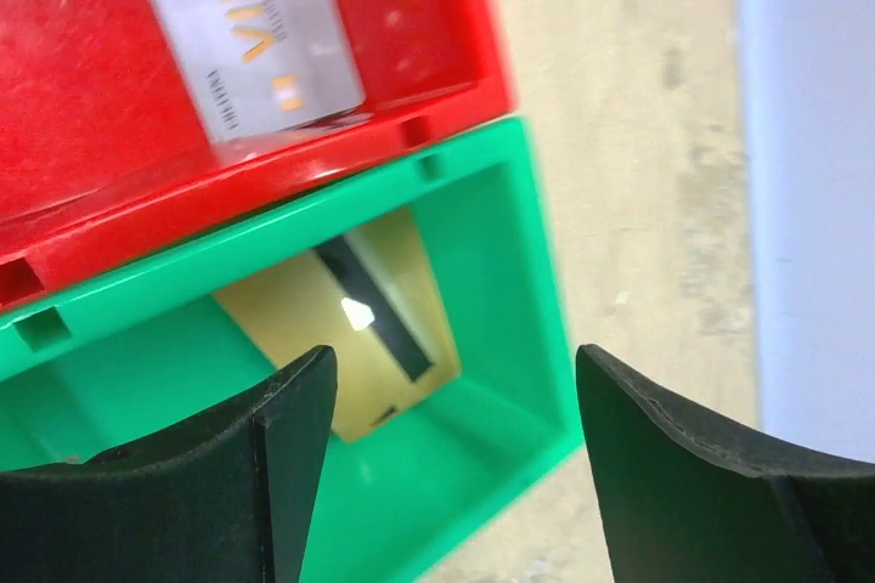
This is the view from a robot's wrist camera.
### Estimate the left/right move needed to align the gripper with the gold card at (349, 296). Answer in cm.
left by 4.0

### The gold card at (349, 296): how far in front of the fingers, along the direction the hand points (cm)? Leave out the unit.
4.3

